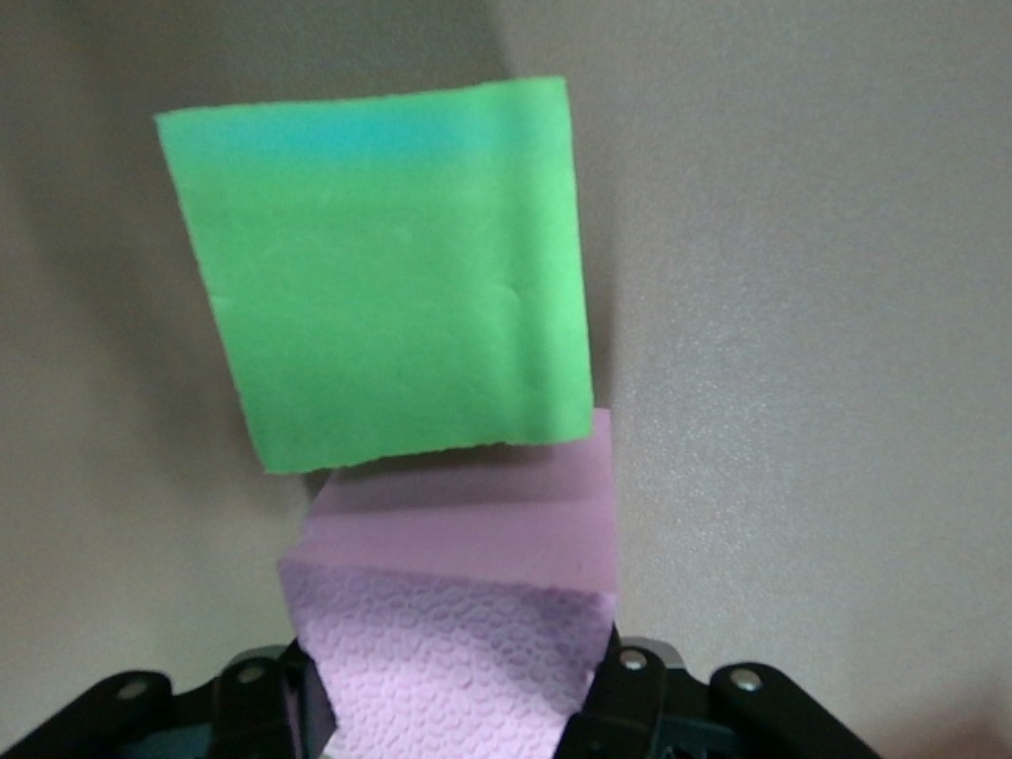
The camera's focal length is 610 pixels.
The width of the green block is 0.058 m.
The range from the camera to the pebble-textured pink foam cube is 0.107 m.
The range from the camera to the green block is 0.095 m.
